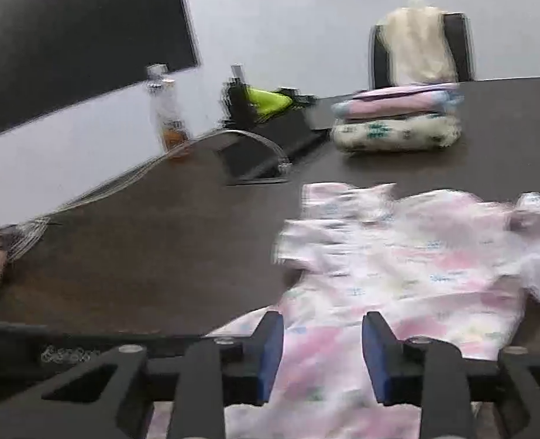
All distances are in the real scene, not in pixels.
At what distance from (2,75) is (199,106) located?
1.36 m

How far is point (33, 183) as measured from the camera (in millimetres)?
1904

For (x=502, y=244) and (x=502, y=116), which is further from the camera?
(x=502, y=116)

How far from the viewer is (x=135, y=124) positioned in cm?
240.0

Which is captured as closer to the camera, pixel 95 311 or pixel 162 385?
pixel 162 385

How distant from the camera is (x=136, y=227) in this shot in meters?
0.58

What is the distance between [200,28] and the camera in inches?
108.51

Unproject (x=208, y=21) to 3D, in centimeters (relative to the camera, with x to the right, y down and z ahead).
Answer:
(-45.4, -136.4, 279.9)

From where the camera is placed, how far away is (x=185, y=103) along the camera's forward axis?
2.70 meters

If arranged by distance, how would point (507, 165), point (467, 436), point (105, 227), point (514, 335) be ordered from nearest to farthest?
point (467, 436) < point (514, 335) < point (507, 165) < point (105, 227)

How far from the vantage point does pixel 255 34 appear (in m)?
3.08

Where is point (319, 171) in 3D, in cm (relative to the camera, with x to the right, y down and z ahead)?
(6.7, -6.6, 59.2)

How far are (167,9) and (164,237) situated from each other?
2469 millimetres

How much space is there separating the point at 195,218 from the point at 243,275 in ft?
0.64

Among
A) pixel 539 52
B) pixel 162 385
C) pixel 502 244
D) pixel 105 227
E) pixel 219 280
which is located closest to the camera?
pixel 162 385

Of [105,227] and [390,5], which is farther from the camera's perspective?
[390,5]

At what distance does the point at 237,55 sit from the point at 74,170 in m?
1.54

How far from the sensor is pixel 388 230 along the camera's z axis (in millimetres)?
358

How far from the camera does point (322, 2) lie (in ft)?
8.84

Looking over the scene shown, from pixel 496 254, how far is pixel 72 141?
2.20 meters

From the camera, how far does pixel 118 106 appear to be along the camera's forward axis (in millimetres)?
2291

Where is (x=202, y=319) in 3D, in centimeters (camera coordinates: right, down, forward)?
(-5.2, 7.5, 32.4)

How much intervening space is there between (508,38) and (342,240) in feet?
8.10
